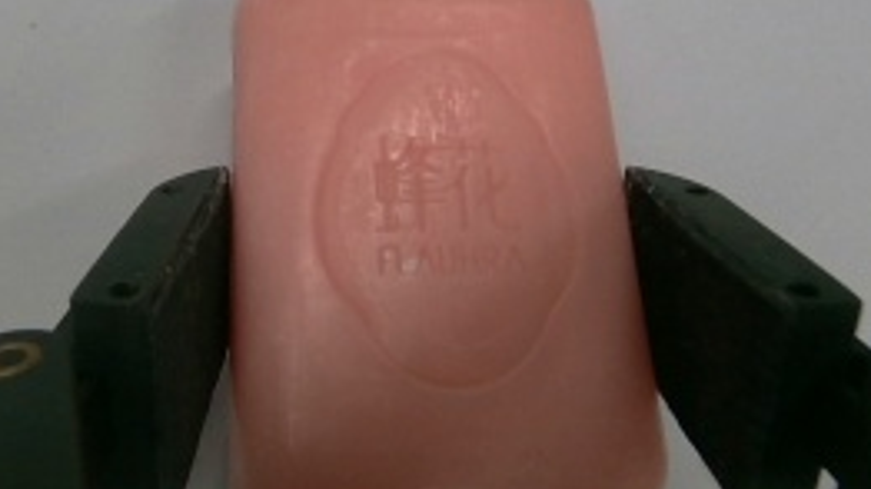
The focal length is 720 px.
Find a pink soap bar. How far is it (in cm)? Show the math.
Pixel: (443, 390)
Opposite edges: (237, 254), (629, 254)
Size in pixels = 629 - 237 = 392 px
Physical size ≈ 4.7 cm
Depth = focal length * physical size / size in pixels = 720 * 4.7 / 392 = 8.6 cm
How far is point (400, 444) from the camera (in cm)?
7.8
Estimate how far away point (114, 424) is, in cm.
6.8
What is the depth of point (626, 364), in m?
0.083
